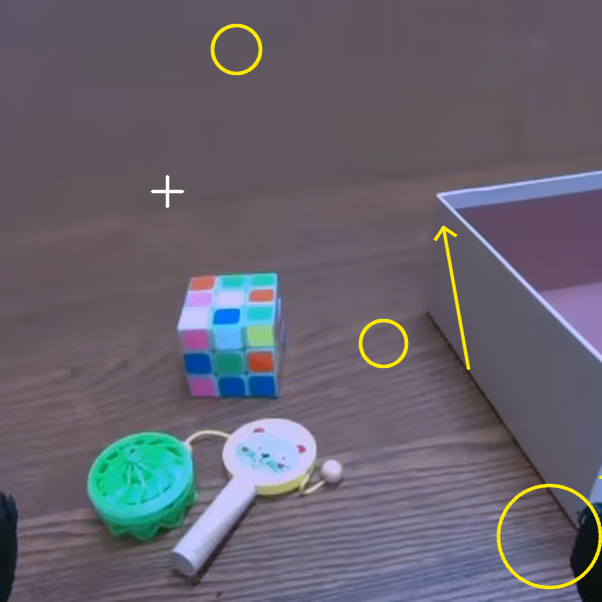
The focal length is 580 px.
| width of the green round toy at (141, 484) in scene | 5.1cm |
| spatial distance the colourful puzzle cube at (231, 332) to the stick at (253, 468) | 7.7cm |
